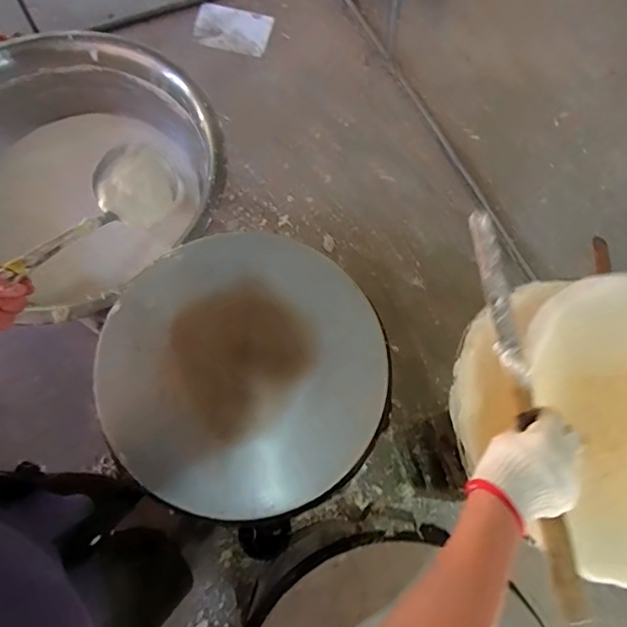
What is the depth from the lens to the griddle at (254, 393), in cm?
65.5
